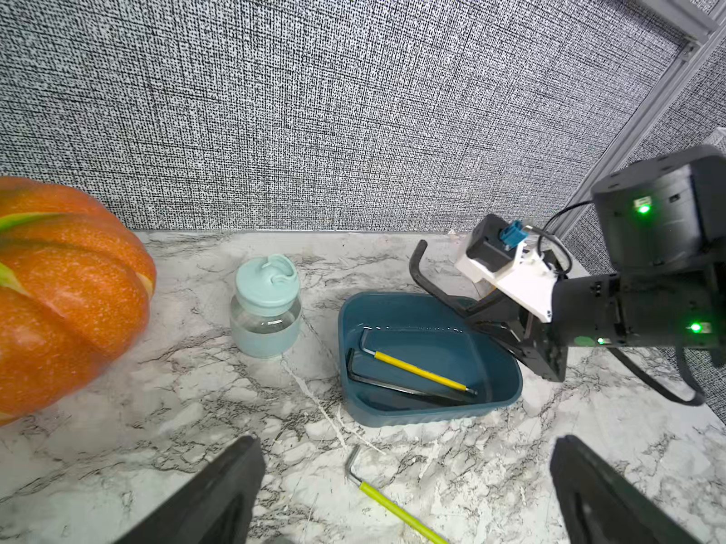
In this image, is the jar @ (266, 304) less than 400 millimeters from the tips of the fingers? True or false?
true

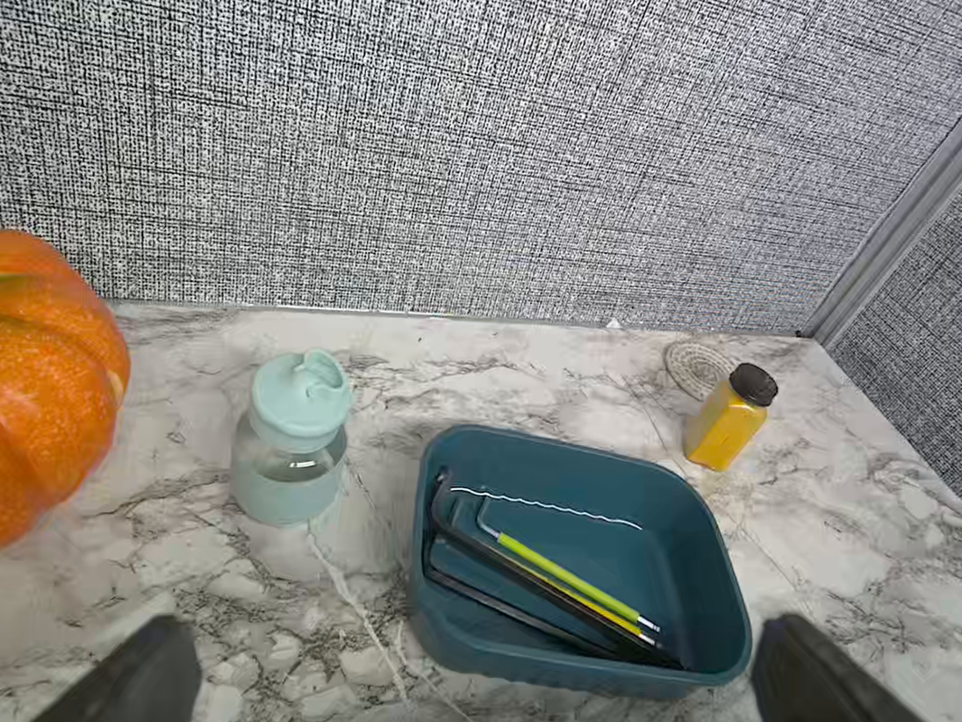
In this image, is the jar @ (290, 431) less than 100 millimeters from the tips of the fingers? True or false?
false

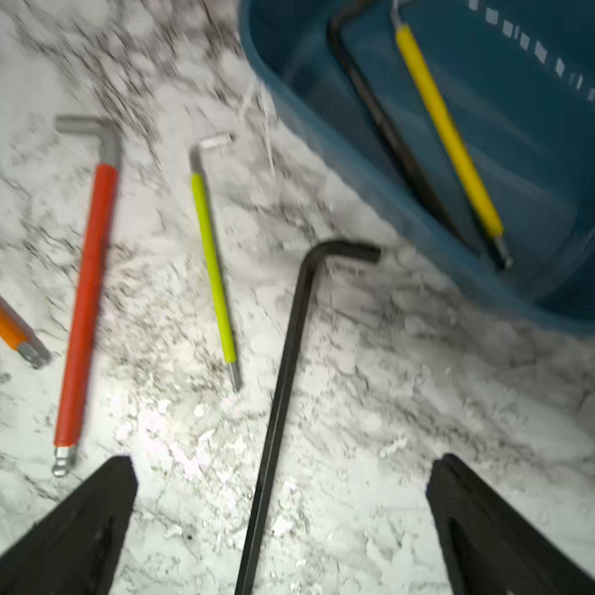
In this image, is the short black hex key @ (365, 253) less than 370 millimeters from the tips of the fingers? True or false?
true

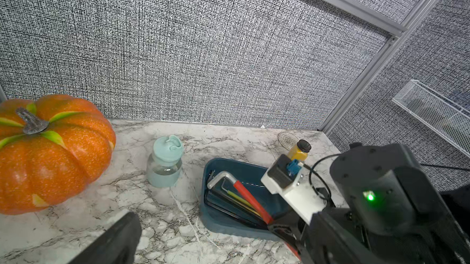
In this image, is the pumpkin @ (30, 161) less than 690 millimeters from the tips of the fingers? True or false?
true

